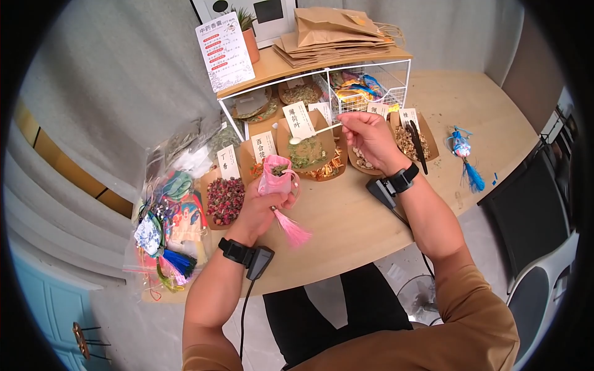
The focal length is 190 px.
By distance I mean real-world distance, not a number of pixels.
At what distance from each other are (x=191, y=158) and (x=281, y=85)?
37.3cm

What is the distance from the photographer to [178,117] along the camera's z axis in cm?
54.9

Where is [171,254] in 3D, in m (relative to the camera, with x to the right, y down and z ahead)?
(-0.284, 0.158, 0.343)

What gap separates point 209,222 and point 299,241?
204mm

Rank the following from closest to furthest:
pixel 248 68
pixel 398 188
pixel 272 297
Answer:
pixel 398 188 → pixel 248 68 → pixel 272 297

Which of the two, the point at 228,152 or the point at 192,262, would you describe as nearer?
the point at 192,262

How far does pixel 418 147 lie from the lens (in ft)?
1.284

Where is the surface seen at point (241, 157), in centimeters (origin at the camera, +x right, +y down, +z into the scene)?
(-13.6, -6.9, 45.3)

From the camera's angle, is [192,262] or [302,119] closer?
[192,262]

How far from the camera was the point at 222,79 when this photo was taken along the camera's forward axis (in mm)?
347

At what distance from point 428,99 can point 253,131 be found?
2.007ft

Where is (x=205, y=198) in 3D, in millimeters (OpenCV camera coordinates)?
(-222, 32, 423)

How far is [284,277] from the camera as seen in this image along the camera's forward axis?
0.352 m

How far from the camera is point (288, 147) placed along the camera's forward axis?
44.4cm

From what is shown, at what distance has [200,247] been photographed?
0.381 m

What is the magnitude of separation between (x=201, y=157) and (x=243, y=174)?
18.1cm

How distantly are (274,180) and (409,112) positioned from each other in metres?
0.436

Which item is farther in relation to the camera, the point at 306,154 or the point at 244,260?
the point at 306,154

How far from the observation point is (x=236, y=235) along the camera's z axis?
0.325m

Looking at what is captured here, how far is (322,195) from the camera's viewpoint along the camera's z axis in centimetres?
41.0

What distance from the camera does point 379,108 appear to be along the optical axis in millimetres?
429

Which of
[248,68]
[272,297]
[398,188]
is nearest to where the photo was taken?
[398,188]

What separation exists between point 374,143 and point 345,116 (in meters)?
0.073
